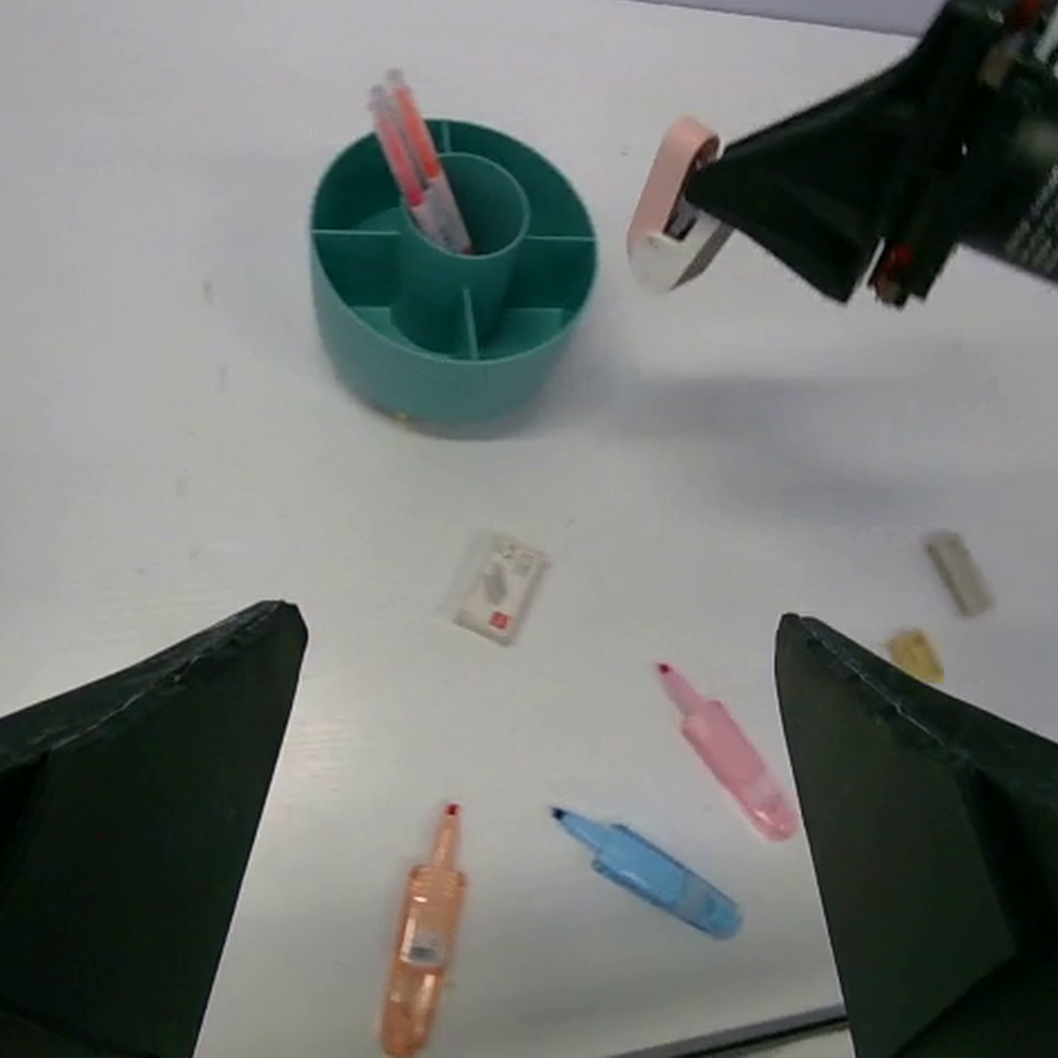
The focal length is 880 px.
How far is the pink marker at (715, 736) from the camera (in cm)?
48.5
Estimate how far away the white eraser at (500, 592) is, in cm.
49.4
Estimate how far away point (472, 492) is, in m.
0.507
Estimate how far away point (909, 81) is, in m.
0.264
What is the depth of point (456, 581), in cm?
48.8
